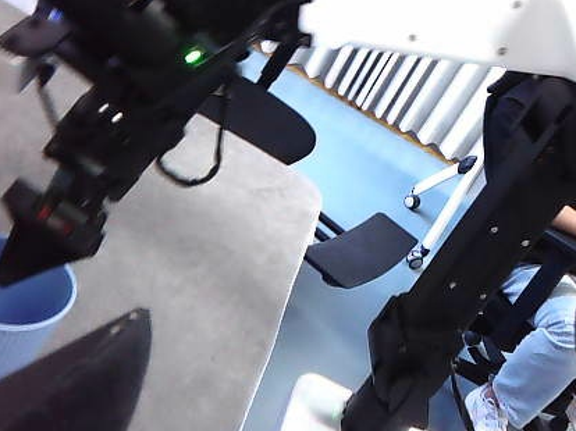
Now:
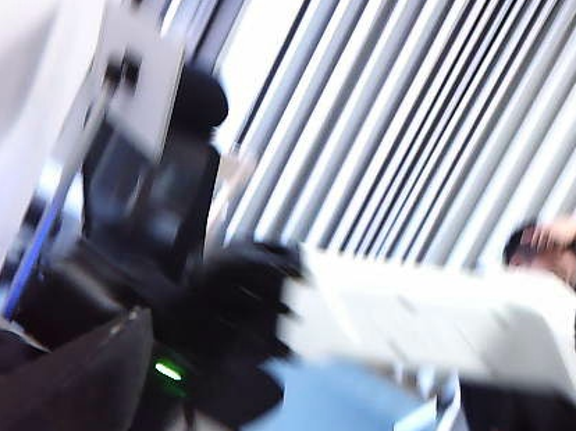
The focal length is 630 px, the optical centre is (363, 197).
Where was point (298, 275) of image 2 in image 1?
moved
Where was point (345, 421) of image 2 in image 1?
[370, 176]
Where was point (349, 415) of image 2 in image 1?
[374, 171]
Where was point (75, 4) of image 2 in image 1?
out of view
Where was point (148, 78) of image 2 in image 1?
out of view
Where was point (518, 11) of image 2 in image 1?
out of view
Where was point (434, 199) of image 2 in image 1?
out of view
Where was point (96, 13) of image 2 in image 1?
out of view
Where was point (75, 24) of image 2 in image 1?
out of view
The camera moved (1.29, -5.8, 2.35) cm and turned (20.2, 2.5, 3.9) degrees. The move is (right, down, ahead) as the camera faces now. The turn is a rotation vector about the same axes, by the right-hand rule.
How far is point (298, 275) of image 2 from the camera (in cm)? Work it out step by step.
In image 1: it moved, so can't triangulate
Depth ≈ 36.6 cm
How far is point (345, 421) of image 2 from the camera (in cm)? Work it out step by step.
In image 1: (370, 176)
Lens distortion: small
Without the rotation = (370, 176) rotated by (-20.2, -2.5, -3.9) degrees = (348, 406)
Parallax in y = 406 - 421 = -15 px
Pixels from centre = 406 - 197 = 209 px
Depth = (focal length · move down - pixels from centre · move ahead) / parallax = (630 · (-5.8) - 209 · 2.35) / (-15) = (-3654 - 491.15) / (-15) = -4145.15 / (-15) = 276.3 cm
